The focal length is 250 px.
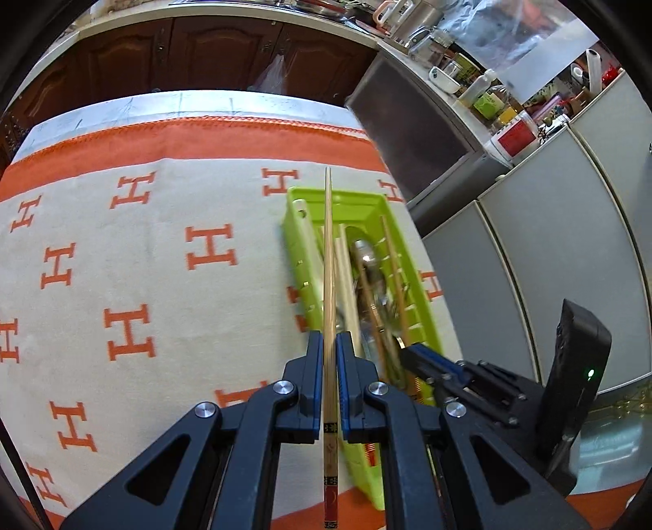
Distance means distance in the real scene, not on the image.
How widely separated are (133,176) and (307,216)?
20.4 cm

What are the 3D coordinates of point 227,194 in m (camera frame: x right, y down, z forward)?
(-0.103, -0.087, 0.241)

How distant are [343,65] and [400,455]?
108.0cm

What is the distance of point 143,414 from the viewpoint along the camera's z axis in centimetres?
13.5

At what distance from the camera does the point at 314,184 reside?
0.969 feet

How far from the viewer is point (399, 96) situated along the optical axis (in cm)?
62.9

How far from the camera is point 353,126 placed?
403 mm

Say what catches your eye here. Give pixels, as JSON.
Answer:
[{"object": "matching chopstick", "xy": [328, 261]}]

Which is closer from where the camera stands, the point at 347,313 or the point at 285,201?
the point at 347,313

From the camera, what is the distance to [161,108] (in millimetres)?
251

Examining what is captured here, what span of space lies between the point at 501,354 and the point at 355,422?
24.26 inches

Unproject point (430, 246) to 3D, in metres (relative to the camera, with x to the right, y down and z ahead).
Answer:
(0.302, -0.087, 0.665)

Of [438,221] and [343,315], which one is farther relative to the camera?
[438,221]

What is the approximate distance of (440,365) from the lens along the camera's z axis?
6.79 inches

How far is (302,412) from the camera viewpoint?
71 millimetres

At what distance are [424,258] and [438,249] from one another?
0.37 m

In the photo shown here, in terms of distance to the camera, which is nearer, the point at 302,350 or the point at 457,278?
the point at 302,350

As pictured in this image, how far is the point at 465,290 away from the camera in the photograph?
0.58m
